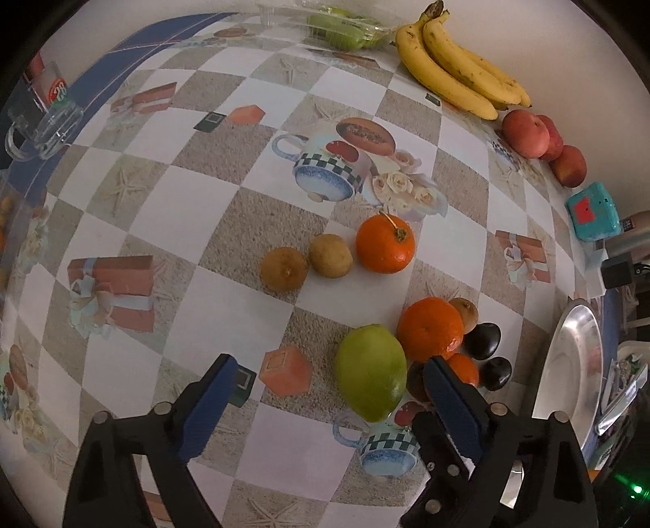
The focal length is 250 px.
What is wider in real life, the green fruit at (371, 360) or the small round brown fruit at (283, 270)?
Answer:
The green fruit.
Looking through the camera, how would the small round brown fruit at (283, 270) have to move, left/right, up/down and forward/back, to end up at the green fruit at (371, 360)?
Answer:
Right 4.4 centimetres / down 4.4 centimetres / back 1.1 centimetres.
